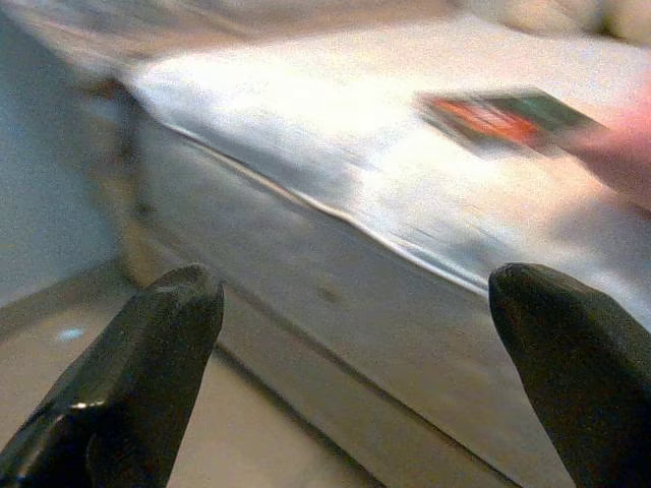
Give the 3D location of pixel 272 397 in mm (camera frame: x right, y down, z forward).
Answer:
(-112, 327, 869)

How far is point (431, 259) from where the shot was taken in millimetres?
429

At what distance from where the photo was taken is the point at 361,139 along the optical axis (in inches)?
20.53

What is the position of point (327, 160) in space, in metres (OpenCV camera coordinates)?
(0.002, -0.102, 0.521)

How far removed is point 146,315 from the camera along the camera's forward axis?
0.072 metres

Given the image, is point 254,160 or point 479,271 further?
point 254,160

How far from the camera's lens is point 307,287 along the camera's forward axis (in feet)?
1.983

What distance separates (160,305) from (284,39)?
1.002m

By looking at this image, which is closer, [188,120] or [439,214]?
[439,214]

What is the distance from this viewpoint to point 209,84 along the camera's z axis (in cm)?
67.5

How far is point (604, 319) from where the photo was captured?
7.0cm

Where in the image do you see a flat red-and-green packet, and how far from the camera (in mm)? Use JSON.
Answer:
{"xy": [510, 118], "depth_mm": 533}

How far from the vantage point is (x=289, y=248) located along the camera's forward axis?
59.3 centimetres

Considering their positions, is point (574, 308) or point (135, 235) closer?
point (574, 308)

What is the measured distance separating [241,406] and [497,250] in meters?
0.658

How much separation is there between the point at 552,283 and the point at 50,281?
110.6 cm

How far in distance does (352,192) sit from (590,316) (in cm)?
42.2

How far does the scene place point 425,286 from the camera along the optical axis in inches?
18.18
